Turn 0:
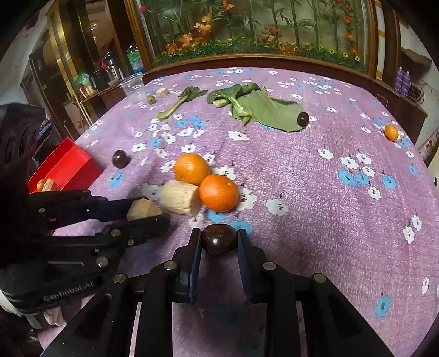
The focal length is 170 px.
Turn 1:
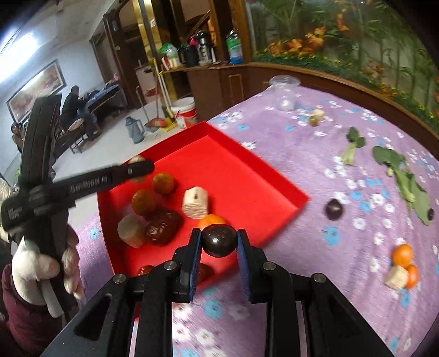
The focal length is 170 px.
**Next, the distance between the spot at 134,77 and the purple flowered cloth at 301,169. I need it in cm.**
382.7 cm

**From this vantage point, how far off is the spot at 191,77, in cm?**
135.9 cm

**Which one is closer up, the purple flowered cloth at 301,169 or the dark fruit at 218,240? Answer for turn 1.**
the dark fruit

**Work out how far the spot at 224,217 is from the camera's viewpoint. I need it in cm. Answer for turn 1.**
21.1 cm

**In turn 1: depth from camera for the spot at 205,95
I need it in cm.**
144.8 cm

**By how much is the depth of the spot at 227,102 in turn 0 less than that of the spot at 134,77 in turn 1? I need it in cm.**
235.5 cm

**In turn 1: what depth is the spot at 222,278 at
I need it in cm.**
16.1 cm

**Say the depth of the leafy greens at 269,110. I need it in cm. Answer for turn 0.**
24.7 cm

